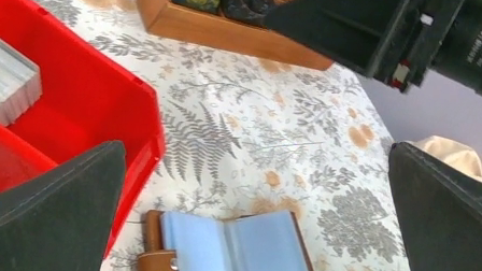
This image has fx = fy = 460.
The gripper is, relative to the brown card holder near <156, 266> in this image, on the right.
Sliding the red plastic bin near <96, 108> over to the brown card holder near <156, 266> would move it in the image in this vertical direction: down.
The sideways direction that takes the gripper away from the red plastic bin near <96, 108> is right.
